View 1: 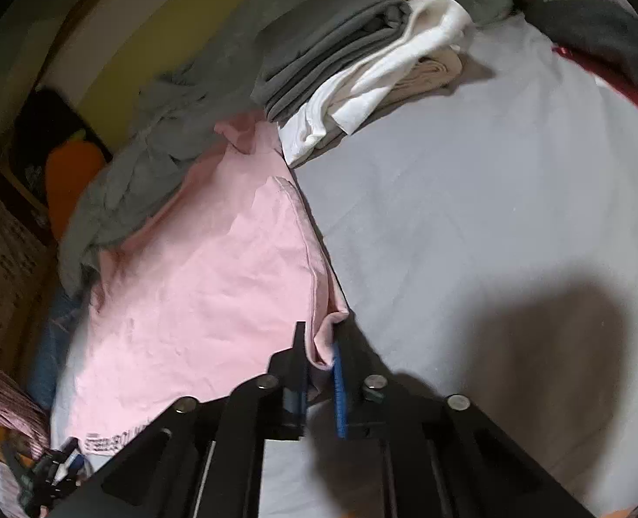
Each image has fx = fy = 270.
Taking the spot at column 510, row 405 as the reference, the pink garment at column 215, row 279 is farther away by 138 mm.
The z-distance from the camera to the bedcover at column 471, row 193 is 119 mm.
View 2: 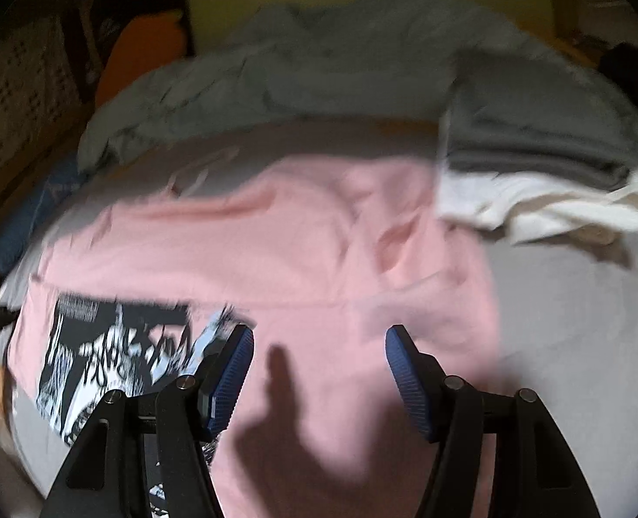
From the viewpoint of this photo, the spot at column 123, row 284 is 202 mm away.
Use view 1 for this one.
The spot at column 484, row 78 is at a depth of 155 mm.
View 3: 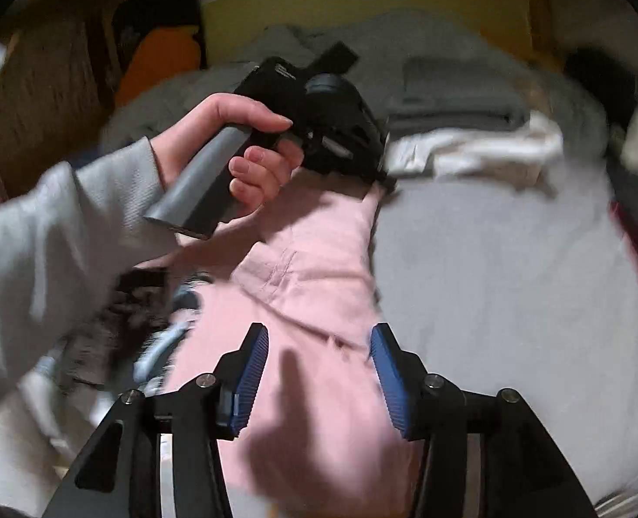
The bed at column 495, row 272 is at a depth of 159 mm.
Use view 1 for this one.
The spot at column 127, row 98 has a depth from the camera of 707 mm.
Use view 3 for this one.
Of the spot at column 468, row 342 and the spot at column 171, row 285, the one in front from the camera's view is the spot at column 468, row 342.
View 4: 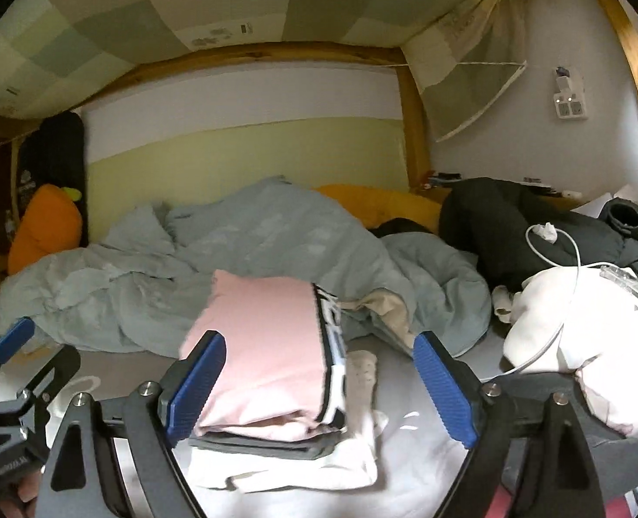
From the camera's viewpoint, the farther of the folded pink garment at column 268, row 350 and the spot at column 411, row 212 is the spot at column 411, row 212.
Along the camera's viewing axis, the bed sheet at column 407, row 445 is 227 mm out.
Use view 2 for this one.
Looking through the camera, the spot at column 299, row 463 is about 97 mm away.
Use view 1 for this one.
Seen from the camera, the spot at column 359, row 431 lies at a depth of 67 mm.
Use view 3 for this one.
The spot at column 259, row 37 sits 720 mm from the camera.
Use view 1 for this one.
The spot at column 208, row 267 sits 220 mm from the camera.
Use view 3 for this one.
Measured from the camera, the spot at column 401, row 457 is 95 mm away.
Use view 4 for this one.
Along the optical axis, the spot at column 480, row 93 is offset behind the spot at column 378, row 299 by 153 mm.
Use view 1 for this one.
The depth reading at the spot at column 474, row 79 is 161 mm.
